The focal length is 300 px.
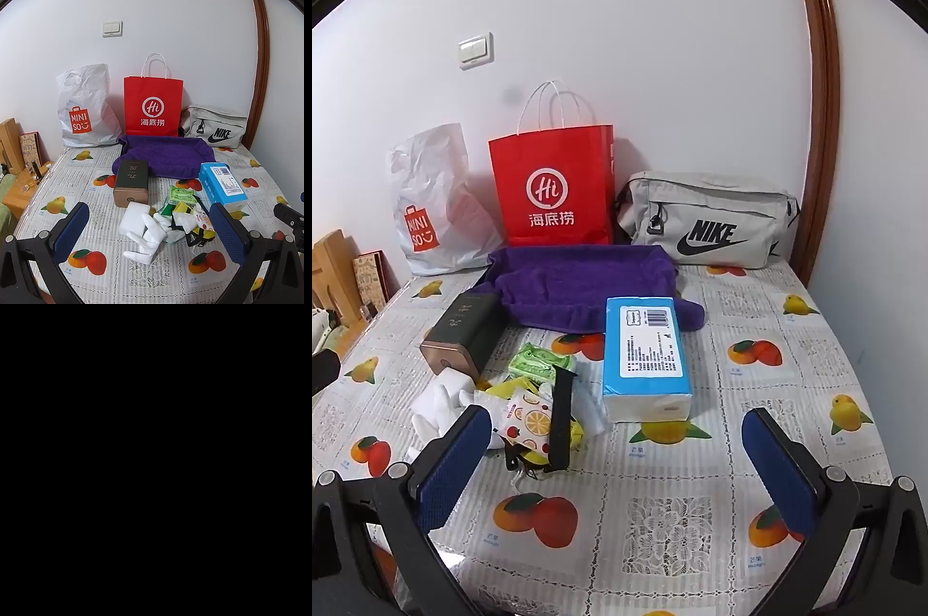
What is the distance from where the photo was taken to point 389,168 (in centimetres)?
42.7

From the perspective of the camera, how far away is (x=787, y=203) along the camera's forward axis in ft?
1.773

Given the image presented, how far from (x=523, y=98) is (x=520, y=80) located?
0.163ft

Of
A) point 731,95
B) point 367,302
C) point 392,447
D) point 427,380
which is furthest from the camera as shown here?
point 367,302

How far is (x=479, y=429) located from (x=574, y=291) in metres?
0.425

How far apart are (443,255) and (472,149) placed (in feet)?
0.926

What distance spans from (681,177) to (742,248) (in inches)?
7.35

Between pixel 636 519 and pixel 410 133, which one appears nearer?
pixel 636 519

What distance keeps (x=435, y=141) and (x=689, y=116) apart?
52.6 cm

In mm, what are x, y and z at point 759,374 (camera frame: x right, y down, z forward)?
(186, 85, 355)

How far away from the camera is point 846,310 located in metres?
0.527

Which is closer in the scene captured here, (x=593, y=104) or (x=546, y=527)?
(x=546, y=527)

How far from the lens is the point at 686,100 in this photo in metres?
0.519

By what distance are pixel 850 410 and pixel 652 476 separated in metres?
0.281

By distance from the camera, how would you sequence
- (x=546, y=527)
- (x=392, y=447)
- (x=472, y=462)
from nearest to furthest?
(x=472, y=462) < (x=546, y=527) < (x=392, y=447)

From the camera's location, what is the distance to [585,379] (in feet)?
1.181

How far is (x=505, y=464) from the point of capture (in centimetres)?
26.3

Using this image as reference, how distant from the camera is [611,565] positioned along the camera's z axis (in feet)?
0.592

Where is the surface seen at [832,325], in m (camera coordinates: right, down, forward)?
(0.514, 0.035, 0.578)

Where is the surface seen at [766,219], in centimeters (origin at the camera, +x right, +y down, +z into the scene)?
(29.4, -18.3, 52.8)

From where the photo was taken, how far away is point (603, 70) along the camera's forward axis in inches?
19.13

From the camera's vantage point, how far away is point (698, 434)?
29.1 centimetres

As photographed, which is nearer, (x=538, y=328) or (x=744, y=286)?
(x=538, y=328)
